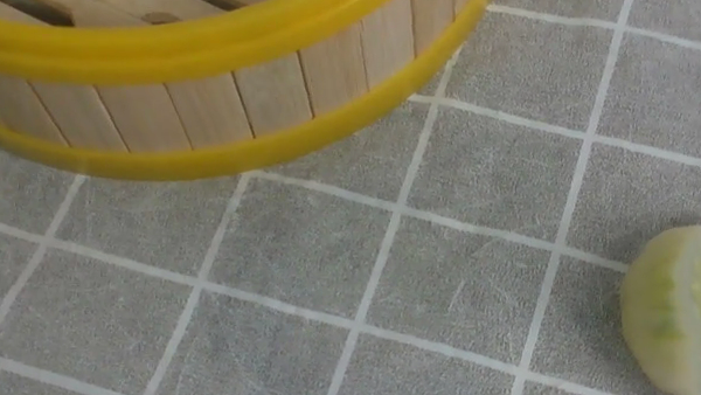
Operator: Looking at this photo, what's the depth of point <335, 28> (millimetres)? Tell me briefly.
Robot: Looks like 285 millimetres.
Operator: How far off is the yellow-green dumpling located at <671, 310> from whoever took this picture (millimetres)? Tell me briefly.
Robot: Roughly 275 millimetres from the viewpoint.
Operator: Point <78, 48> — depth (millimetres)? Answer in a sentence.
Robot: I'd estimate 281 millimetres.
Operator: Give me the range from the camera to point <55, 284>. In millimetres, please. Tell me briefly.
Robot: Approximately 319 millimetres.
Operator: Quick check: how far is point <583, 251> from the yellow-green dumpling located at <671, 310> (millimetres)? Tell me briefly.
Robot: Roughly 40 millimetres.
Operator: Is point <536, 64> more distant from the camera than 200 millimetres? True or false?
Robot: true
